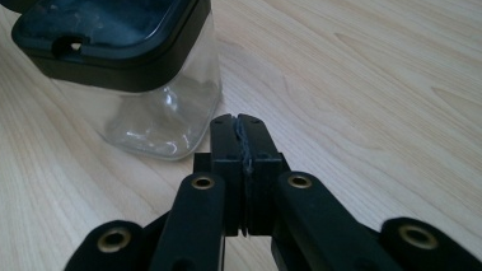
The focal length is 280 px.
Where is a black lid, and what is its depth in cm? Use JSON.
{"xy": [106, 33], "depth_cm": 10.6}
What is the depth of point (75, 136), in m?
0.190
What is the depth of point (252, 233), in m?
0.079
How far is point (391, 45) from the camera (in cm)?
20.4
